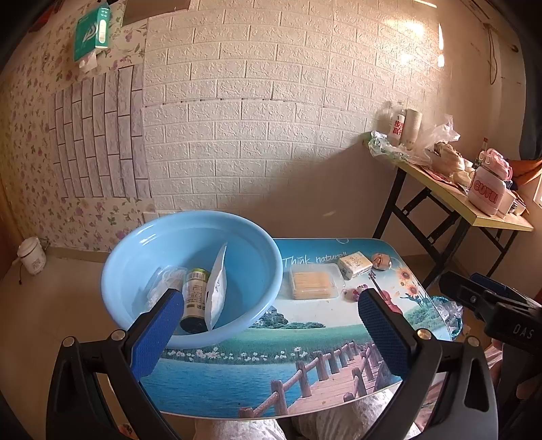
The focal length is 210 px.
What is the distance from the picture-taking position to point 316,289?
34.2cm

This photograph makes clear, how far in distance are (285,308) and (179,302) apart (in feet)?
0.801

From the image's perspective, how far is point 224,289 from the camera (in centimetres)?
27.8

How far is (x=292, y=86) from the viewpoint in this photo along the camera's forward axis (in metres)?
0.614

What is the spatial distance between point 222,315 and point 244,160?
0.621 metres

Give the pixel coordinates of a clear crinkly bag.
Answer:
[161, 283]

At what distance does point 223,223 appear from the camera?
0.357m

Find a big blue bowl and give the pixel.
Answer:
(264, 271)

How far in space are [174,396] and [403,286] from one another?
0.456 m

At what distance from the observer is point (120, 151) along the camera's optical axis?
0.666 meters

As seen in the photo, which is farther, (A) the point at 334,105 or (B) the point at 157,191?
(B) the point at 157,191

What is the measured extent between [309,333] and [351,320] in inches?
3.04

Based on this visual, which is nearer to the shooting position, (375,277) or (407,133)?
(375,277)

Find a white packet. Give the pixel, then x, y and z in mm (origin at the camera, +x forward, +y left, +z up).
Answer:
(217, 288), at (249, 67, -73)

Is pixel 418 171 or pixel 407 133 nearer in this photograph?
pixel 418 171

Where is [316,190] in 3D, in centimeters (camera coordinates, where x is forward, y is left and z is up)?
(87.0, -19.7, 17.1)

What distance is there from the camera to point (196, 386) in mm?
195

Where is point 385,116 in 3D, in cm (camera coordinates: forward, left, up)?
(68.3, -48.2, 47.7)

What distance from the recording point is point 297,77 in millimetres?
594

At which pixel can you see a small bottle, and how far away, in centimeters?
(194, 298), 25.9 centimeters

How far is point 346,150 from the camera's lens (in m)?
0.773
